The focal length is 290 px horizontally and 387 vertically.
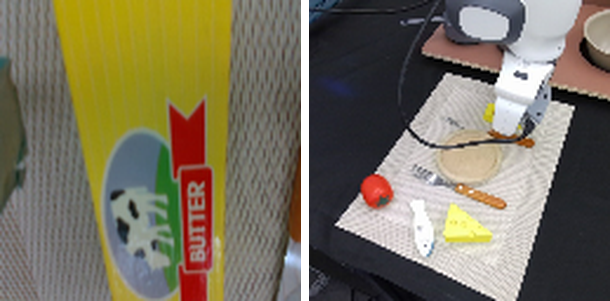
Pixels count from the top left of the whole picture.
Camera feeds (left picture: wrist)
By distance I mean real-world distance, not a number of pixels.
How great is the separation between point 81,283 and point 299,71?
9.5cm

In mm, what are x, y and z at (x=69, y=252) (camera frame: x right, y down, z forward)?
(-30, 28, 107)

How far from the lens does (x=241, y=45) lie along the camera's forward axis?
8.1 cm

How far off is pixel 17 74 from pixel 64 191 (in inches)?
1.26

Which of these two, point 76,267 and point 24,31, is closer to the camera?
point 24,31

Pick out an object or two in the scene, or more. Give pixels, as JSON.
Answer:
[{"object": "yellow butter block", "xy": [142, 142]}]

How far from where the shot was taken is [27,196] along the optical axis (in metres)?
0.10

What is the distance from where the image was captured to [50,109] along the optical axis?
8.7cm

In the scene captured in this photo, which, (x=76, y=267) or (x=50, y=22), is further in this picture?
(x=76, y=267)

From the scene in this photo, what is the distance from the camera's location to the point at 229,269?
11.3 centimetres

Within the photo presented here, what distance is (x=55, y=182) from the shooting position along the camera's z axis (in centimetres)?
9.6

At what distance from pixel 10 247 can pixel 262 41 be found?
3.88 inches

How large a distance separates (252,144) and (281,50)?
0.90 inches

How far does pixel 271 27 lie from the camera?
0.08 m

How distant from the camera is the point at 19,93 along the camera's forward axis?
0.08m

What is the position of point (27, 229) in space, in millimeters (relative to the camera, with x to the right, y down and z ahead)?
(-44, 20, 102)

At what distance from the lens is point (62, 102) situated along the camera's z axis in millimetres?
86
